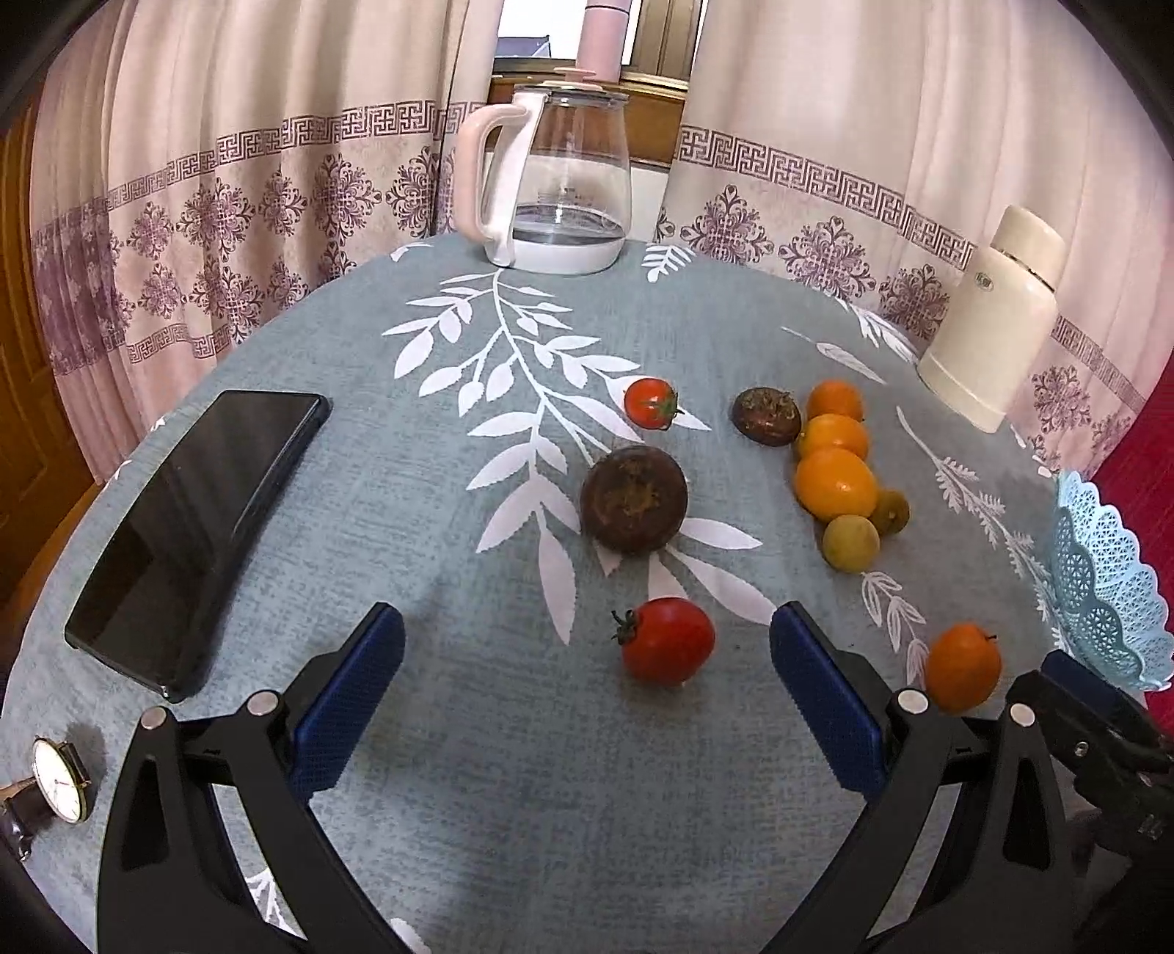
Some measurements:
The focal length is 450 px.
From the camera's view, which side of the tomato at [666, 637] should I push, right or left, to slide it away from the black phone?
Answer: Left.
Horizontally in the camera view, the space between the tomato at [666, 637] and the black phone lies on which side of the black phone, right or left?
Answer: Right.
